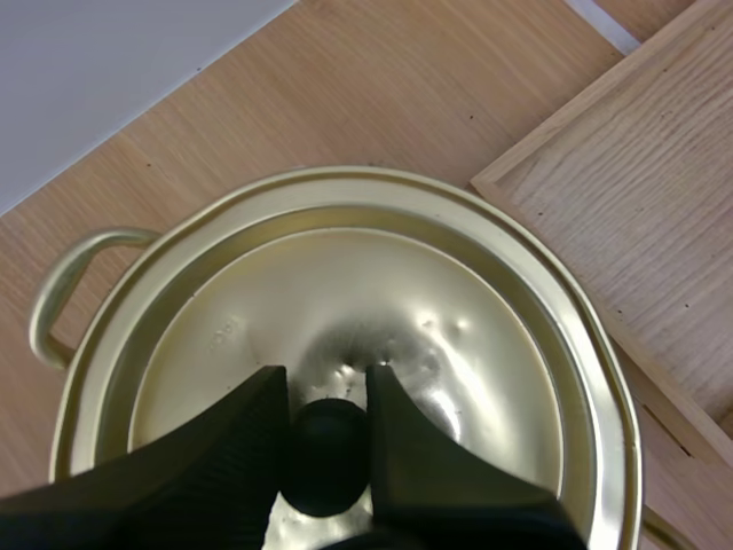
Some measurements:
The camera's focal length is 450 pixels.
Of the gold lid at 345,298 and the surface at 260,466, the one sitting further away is the gold lid at 345,298.
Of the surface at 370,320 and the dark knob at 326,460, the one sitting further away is the surface at 370,320.
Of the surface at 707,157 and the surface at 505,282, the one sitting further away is the surface at 707,157.
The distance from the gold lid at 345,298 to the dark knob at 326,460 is 5 centimeters.
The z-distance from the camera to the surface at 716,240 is 21 centimeters.
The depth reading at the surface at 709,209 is 21 centimeters.
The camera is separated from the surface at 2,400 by 21 centimeters.
